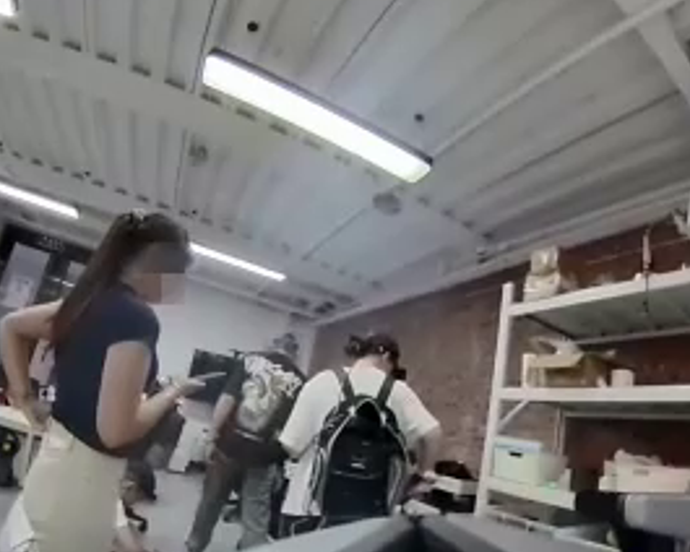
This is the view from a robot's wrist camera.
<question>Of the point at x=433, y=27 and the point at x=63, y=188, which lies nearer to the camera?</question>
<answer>the point at x=433, y=27</answer>
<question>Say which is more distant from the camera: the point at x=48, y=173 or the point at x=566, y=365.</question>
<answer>the point at x=48, y=173</answer>
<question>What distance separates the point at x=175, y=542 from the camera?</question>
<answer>7.9 feet</answer>
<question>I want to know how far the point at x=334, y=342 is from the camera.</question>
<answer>17.4 feet</answer>
